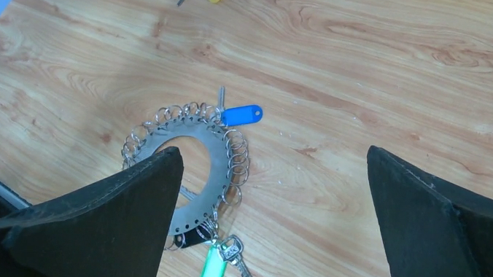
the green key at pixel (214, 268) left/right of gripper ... left
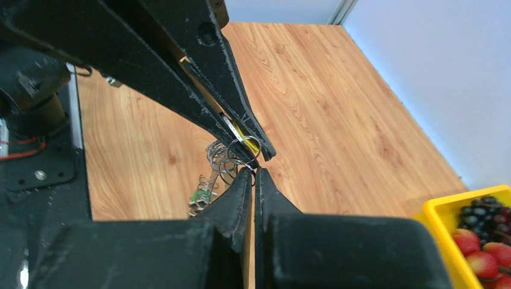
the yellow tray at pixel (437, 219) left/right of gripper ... right
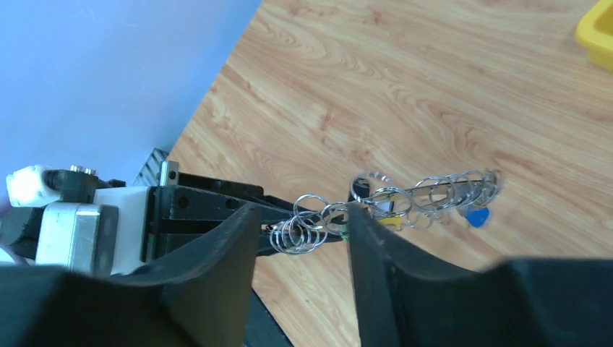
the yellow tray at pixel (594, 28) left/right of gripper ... right
